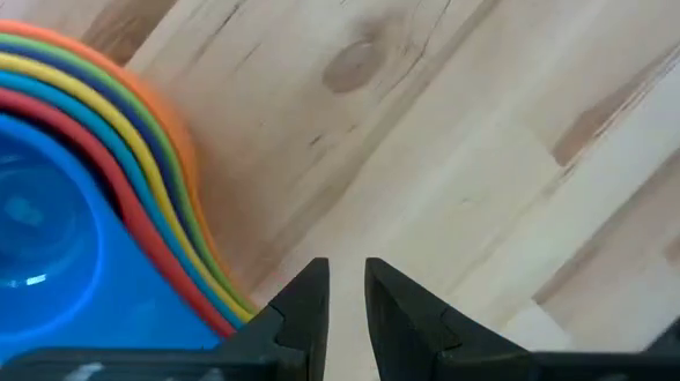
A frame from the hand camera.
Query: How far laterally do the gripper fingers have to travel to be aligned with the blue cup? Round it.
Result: Left by 3 inches.
